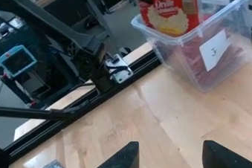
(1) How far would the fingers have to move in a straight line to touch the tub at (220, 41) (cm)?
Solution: 39.6 centimetres.
